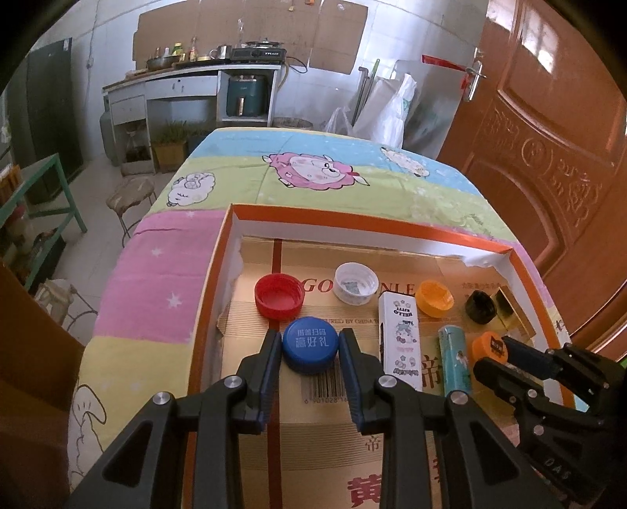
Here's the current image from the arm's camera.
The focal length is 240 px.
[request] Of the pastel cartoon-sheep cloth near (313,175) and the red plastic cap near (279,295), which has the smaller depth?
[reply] red plastic cap
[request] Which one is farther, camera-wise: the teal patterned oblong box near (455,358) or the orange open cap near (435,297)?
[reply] orange open cap
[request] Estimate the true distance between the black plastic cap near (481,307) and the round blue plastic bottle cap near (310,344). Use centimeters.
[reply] 15.2
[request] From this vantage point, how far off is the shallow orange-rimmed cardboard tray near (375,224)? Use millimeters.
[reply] 183
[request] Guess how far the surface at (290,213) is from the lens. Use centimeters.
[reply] 17.1
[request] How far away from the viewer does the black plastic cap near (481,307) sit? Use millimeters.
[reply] 166
